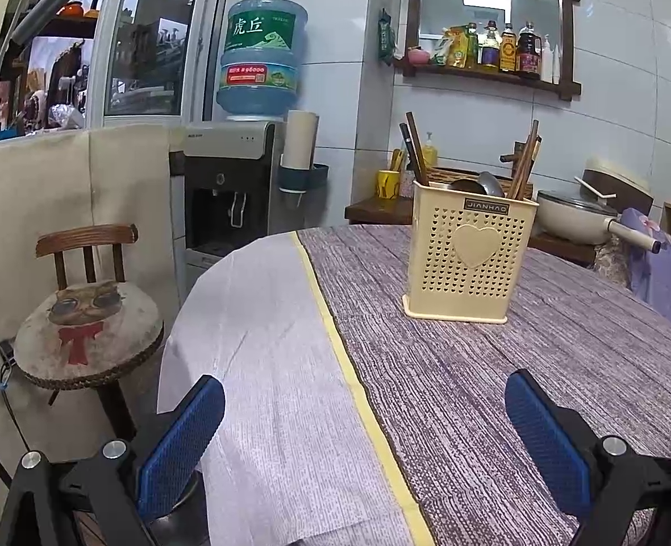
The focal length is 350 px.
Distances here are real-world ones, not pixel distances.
### Q: distance between point (217, 344) and point (566, 13)? Round it. Answer in a sentence.
Point (217, 344) and point (566, 13) are 164 cm apart.

### What is the direct line distance between point (330, 41) and point (465, 418)? Round it. Answer in a sentence.
The 3D distance between point (330, 41) and point (465, 418) comes to 115 cm.

### How far do you reckon point (434, 332) is from point (226, 307)? Round it. Answer in a sentence.
Point (434, 332) and point (226, 307) are 24 cm apart.

### Which is the far one, point (226, 307) or point (330, 41)? Answer in a sentence.
In terms of distance to the camera, between point (226, 307) and point (330, 41) the larger belongs to point (330, 41).

### Find the distance between point (566, 13) and the camera. Round it. Answer in a sentence.
Looking through the camera, point (566, 13) is about 88 cm away.

### Tell me how far into the scene point (434, 332) sits, measured from the camera. Round it. Answer in a sentence.
From the viewpoint of this photo, point (434, 332) is 37 cm away.

